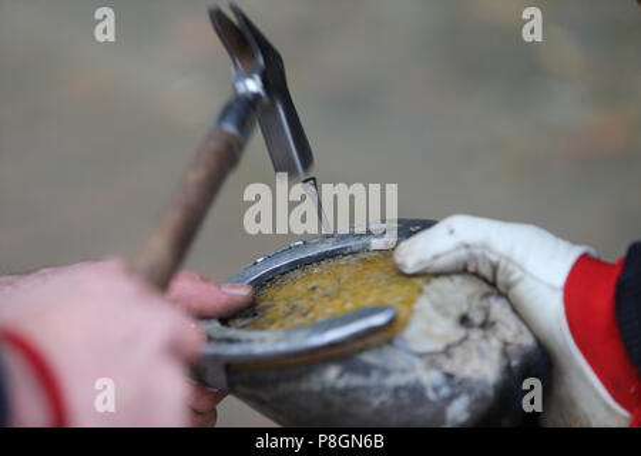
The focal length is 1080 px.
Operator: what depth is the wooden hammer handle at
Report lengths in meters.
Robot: 0.616
